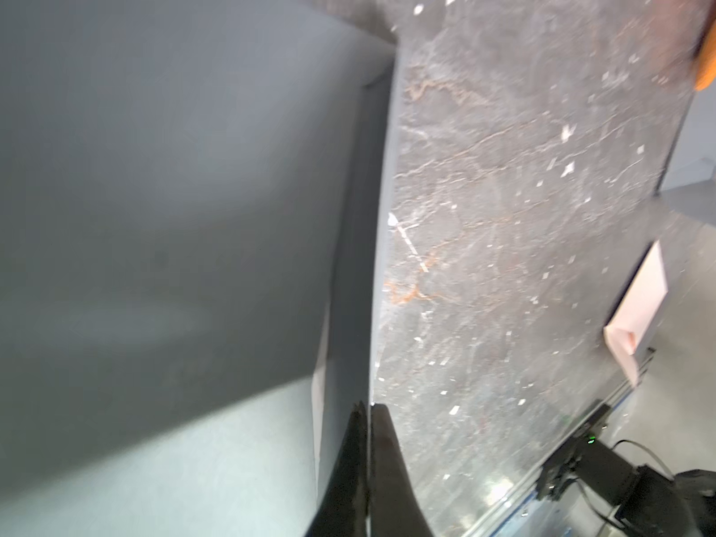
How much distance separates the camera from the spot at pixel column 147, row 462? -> around 4.0 inches
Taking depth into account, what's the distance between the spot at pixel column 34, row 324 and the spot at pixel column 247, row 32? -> around 3.3 inches
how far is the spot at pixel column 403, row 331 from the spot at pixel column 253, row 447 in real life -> around 3.1 inches
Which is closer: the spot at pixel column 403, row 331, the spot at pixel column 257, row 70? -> the spot at pixel column 257, row 70
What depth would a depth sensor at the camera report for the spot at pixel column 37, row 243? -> around 2.7 inches
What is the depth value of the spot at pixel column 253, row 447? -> around 4.8 inches
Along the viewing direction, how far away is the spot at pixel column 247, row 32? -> around 2.9 inches
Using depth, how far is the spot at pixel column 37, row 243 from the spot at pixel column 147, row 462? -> around 2.8 inches
